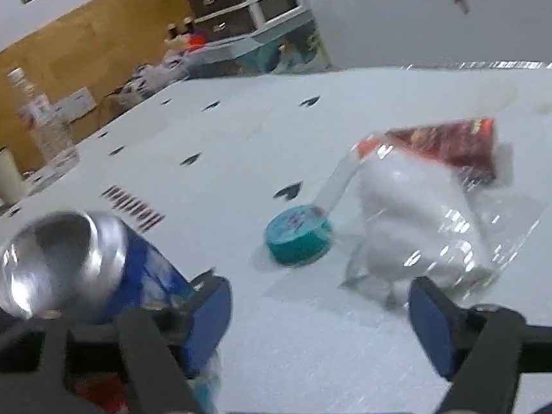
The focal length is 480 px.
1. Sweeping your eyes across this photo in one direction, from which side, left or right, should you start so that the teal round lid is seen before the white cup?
right
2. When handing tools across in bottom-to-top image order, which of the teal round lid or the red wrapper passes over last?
the red wrapper
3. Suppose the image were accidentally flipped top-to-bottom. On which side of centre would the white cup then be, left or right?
left
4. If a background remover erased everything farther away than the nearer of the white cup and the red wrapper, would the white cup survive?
no
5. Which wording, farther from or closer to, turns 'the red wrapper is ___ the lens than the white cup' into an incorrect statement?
farther from
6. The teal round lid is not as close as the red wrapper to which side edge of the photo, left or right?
right
